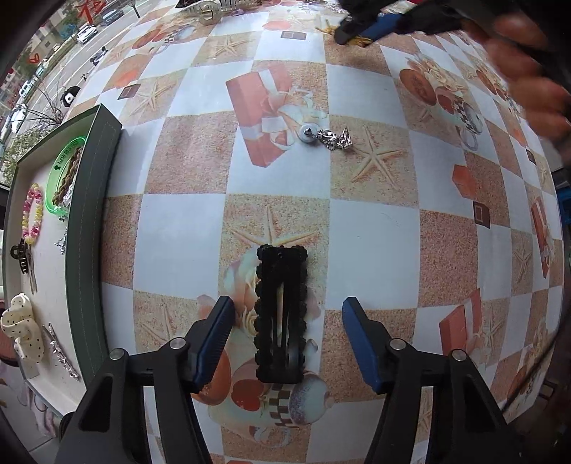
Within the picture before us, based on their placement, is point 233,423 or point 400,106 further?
point 400,106

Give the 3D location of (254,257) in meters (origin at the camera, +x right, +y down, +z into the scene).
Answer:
(-0.019, 0.008, 0.127)

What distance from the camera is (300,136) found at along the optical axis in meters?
0.133

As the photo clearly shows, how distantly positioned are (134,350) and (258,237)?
12.4cm

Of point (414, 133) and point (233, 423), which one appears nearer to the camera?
point (233, 423)

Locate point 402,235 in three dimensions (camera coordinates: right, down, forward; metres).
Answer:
(0.074, -0.006, 0.129)

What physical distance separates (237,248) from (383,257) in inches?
3.49

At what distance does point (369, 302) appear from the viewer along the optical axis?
12.5 centimetres

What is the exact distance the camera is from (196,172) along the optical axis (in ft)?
0.433

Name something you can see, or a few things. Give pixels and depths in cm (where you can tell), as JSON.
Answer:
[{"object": "green-rimmed tray", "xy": [89, 221]}, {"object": "black beaded hair clip", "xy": [281, 314], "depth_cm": 11.9}]

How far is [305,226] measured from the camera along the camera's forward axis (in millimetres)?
129

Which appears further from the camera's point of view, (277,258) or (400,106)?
(400,106)

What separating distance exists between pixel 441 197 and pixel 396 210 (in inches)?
1.80

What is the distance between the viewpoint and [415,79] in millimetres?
147

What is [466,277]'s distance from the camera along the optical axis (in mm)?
126

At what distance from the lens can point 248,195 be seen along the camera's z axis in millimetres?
131

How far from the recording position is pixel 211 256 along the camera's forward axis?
0.126 m

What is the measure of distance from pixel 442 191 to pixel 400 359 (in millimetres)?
131
